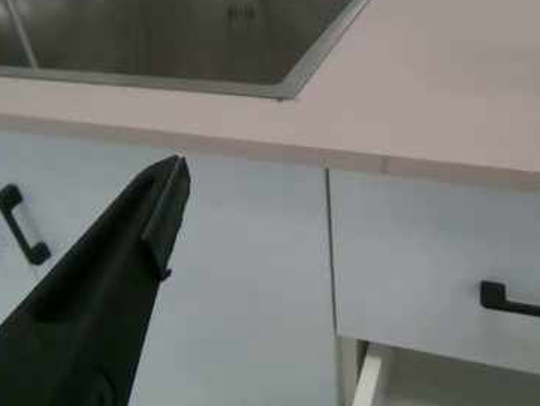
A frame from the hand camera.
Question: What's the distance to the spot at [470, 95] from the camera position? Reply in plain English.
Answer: The z-distance from the camera to the spot at [470, 95] is 41.1 cm.

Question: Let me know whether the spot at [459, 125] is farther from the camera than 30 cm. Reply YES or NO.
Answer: YES

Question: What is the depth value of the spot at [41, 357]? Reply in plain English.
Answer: The spot at [41, 357] lies at roughly 7.9 cm from the camera.

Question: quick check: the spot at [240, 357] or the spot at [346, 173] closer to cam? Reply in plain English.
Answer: Between the spot at [240, 357] and the spot at [346, 173], the one that comes first in depth is the spot at [346, 173].

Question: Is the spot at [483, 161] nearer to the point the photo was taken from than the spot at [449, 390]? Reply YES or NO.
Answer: YES

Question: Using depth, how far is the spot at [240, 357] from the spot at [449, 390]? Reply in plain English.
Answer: From the spot at [240, 357] to the spot at [449, 390] it is 27.7 cm.

